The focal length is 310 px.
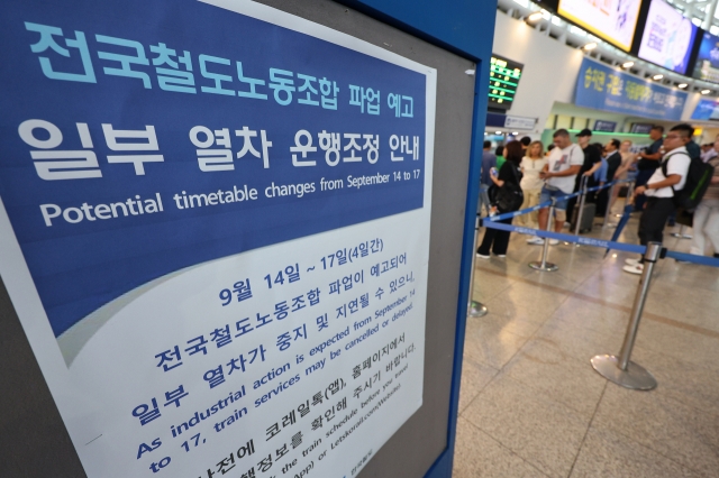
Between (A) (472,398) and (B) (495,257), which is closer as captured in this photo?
(A) (472,398)

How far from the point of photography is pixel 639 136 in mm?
15578

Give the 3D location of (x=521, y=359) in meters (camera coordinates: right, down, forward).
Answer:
(1.19, 0.89, 2.29)

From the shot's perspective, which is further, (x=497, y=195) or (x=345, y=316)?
(x=497, y=195)

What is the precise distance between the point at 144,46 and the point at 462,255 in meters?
0.99

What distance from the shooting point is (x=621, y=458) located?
1.58m

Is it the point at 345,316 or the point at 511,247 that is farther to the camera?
the point at 511,247

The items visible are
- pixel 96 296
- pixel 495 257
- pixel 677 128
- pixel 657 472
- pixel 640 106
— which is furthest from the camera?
pixel 640 106

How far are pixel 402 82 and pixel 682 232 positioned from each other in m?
7.61

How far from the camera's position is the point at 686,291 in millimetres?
3410

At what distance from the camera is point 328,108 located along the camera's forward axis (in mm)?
585

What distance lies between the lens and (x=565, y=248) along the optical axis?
482 cm

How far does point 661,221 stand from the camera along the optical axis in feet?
11.0

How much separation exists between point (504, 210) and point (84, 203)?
14.2 feet

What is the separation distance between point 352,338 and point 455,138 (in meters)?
0.63

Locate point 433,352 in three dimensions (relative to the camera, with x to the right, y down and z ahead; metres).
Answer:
(0.25, 0.39, 1.08)

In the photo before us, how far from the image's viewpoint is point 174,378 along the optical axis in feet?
1.58

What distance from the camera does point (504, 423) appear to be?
1.78 metres

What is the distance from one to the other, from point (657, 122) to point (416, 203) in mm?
21119

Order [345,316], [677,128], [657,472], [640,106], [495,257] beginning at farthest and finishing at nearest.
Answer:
[640,106], [495,257], [677,128], [657,472], [345,316]

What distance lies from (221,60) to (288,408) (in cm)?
65

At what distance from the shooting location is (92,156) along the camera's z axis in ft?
1.21

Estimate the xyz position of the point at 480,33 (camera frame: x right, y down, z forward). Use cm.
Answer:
(33, -57, 86)
